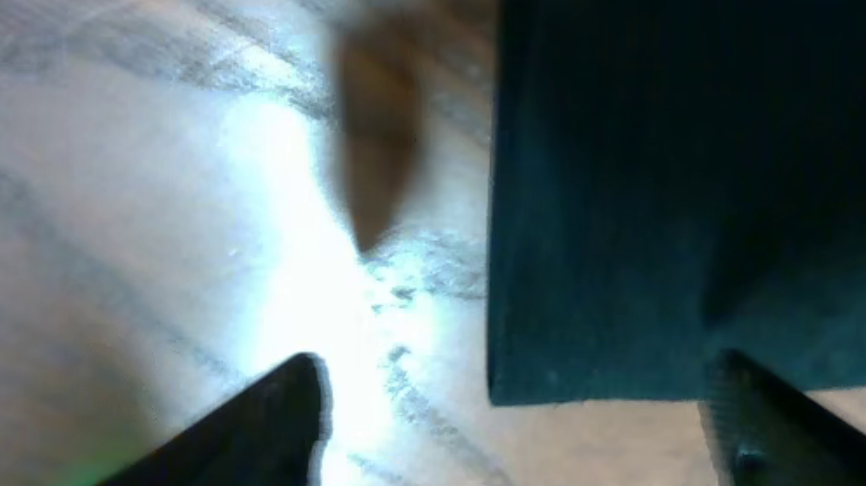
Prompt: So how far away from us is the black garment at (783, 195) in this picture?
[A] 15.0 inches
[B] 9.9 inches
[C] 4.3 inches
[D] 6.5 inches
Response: C

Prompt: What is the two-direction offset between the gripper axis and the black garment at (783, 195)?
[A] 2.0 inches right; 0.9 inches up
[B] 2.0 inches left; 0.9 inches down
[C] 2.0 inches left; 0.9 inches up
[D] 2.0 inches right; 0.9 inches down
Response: A

